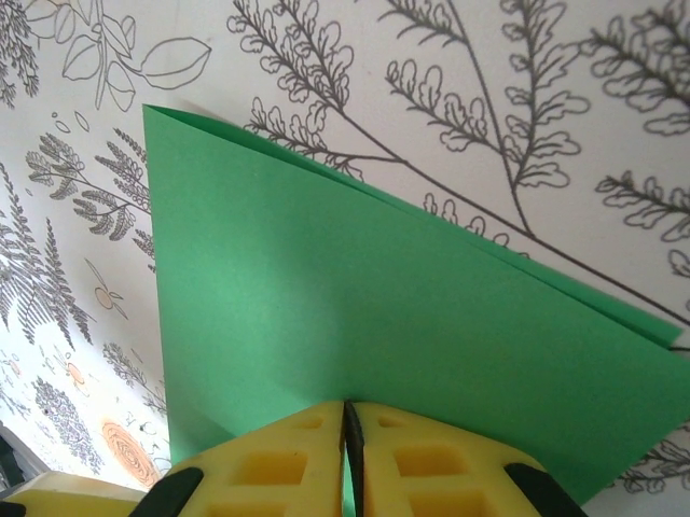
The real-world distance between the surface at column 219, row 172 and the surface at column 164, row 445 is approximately 12.3 cm.
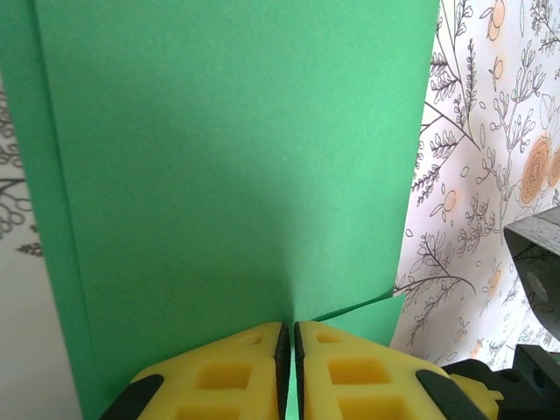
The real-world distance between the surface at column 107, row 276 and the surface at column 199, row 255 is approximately 1.8 cm.
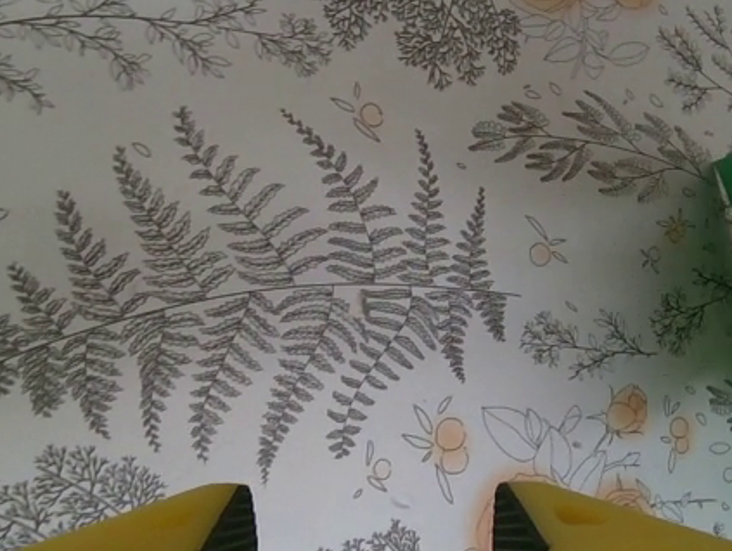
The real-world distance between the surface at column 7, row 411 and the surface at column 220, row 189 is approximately 7.6 cm.
